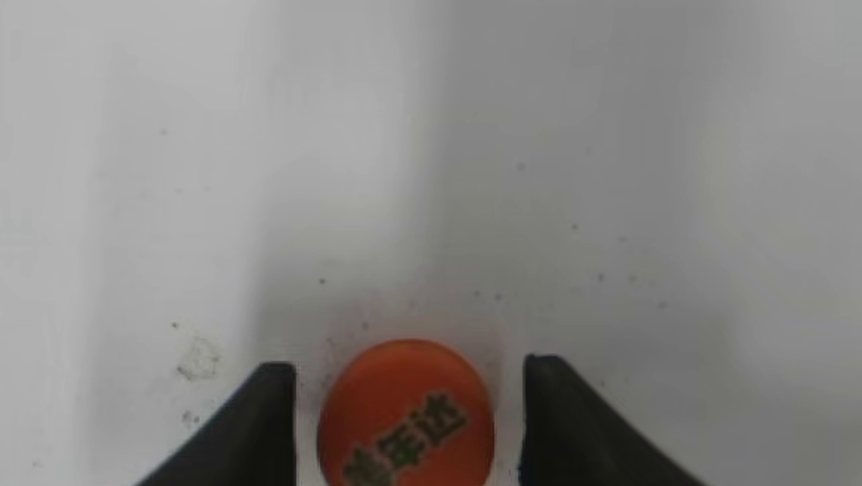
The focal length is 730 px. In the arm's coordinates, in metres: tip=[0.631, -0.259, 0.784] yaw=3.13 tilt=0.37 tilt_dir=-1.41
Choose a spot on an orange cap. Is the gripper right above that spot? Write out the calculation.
Orange cap: pixel (407, 433)
Where the gripper would land: (410, 417)
Gap right in the image ≈ 0.000 m
Gap up in the image ≈ 0.001 m
Image right, in the arm's axes = (cos(yaw), sin(yaw)) = (cos(3.13), sin(3.13)) = (-1.000, 0.012)
Image up, in the arm's axes = (-sin(yaw), cos(yaw)) = (-0.012, -1.000)
Move = gap right * image right + gap up * image up = 0.000 * (-1.000, 0.012) + 0.001 * (-0.012, -1.000) = (0.000, -0.001) m
New position = tip + move = (0.631, -0.259) + (0.000, -0.001) = (0.631, -0.260) m
Distance to move = sqrt(0.000^2 + (-0.001)^2) = 0.001 m
Lined up (within 0.02 m)? 0.001 < 0.02, so yes
